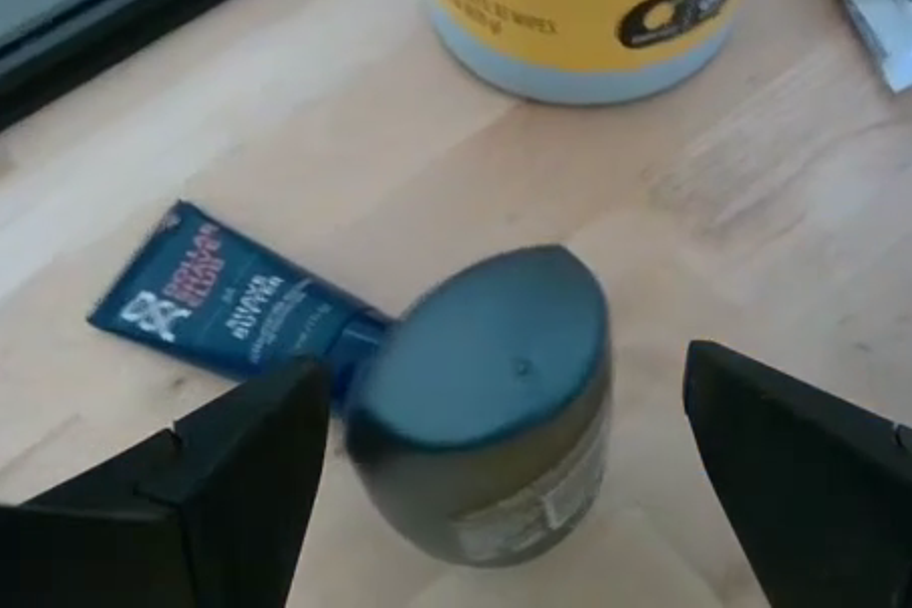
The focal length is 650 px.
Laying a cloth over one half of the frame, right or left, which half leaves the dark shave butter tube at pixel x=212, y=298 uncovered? Right
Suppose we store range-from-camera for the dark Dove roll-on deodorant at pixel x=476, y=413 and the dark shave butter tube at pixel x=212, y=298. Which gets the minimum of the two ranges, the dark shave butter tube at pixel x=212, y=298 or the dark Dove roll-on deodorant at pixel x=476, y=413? The dark Dove roll-on deodorant
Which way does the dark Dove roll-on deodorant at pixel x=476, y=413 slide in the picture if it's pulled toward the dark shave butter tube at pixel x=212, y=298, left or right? Left
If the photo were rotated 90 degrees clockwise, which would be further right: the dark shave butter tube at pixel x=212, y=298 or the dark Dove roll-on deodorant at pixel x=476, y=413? The dark shave butter tube
